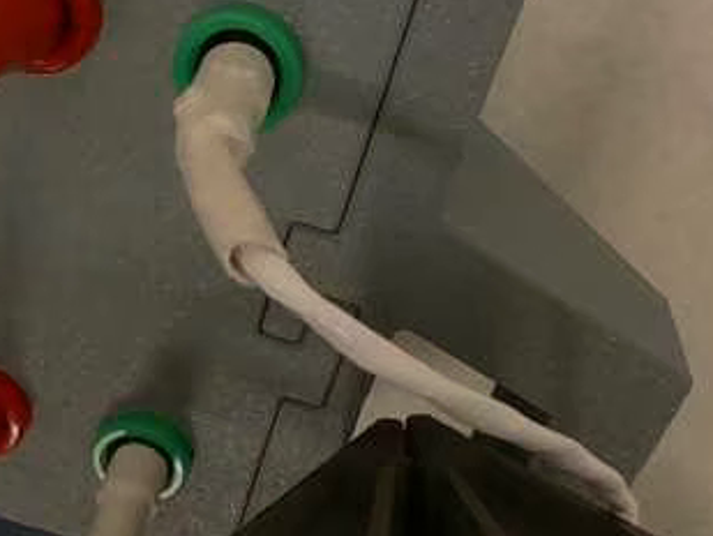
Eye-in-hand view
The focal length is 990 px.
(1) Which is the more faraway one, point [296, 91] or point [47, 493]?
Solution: point [47, 493]
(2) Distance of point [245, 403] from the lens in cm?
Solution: 12.6 cm
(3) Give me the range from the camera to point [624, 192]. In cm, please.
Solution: 17.5 cm
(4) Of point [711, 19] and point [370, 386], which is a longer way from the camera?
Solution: point [711, 19]
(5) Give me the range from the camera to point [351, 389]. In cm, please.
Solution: 12.2 cm
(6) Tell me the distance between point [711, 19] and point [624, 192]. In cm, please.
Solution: 3.2 cm
